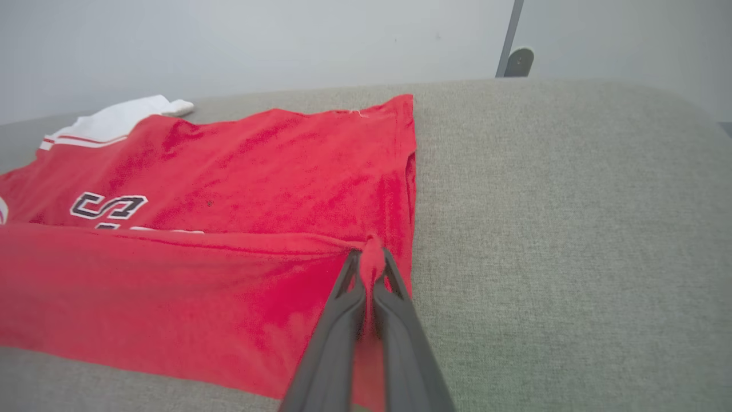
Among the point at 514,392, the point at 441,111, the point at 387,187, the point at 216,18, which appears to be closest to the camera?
the point at 514,392

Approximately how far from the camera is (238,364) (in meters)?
0.15

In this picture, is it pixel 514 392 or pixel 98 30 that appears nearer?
pixel 514 392

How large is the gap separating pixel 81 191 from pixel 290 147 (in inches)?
7.53

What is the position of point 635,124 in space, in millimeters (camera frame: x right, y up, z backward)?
(246, 73, -246)

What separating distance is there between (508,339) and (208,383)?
17.4 cm

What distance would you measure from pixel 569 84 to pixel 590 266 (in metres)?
0.21

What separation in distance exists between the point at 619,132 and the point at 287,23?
1.488 ft

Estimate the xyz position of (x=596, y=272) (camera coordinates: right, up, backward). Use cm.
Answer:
(14.7, -4.3, -17.4)

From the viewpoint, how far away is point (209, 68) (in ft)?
1.68

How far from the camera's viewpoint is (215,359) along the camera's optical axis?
0.16m

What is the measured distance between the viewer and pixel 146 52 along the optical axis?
491 millimetres

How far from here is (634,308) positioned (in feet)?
0.53

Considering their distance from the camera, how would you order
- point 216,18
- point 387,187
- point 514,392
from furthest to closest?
point 216,18
point 387,187
point 514,392

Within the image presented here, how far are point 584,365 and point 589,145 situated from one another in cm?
17.8

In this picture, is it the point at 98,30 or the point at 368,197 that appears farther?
the point at 98,30

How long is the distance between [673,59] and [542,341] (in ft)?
1.98

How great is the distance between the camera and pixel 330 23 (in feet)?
1.42

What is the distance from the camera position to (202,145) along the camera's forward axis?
26.6cm

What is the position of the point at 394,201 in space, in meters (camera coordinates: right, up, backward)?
(0.020, 0.002, -0.191)

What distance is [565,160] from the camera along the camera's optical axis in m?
0.23

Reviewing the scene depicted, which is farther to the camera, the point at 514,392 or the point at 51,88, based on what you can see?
the point at 51,88

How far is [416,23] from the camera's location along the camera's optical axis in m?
0.42
